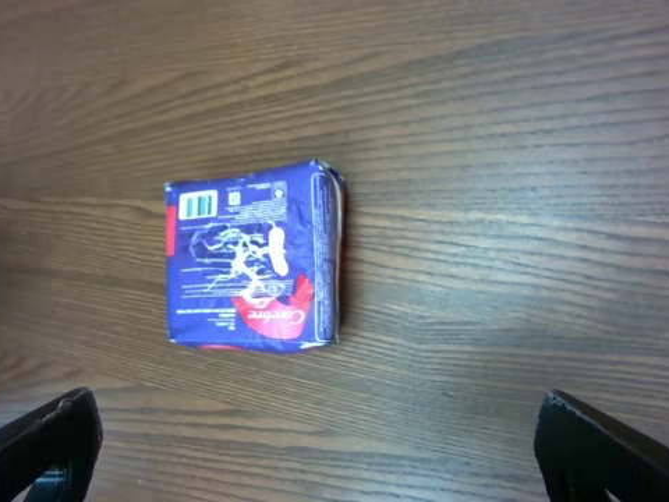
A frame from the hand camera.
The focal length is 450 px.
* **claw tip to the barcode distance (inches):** 9.9
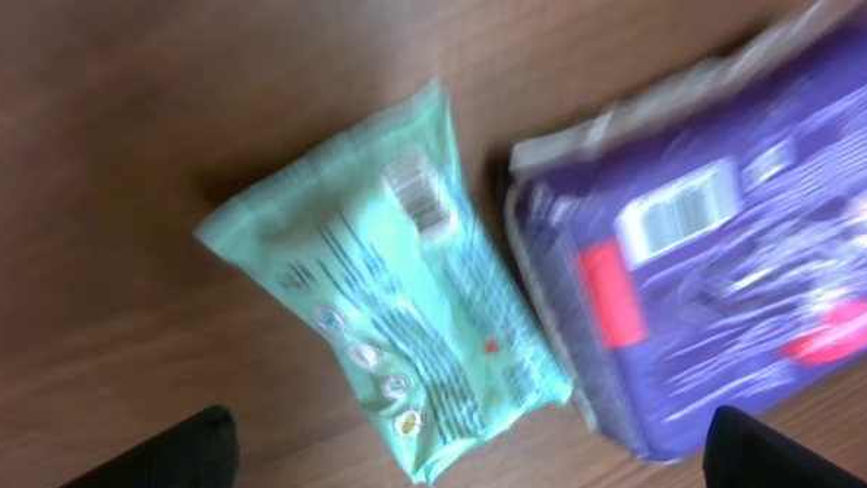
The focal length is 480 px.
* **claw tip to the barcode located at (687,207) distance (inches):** 3.6
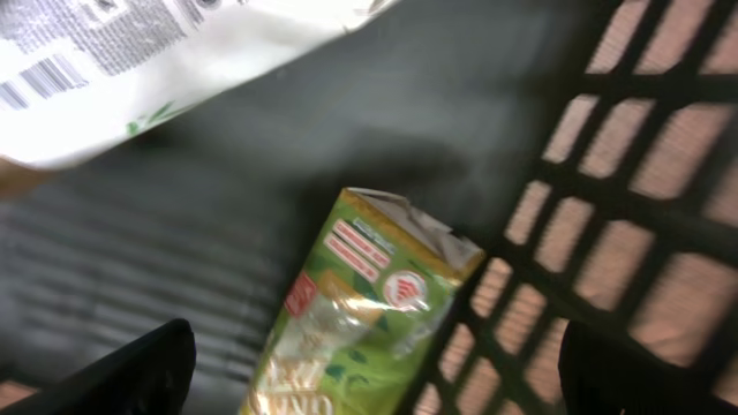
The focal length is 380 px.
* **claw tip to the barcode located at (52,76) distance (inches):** 5.2
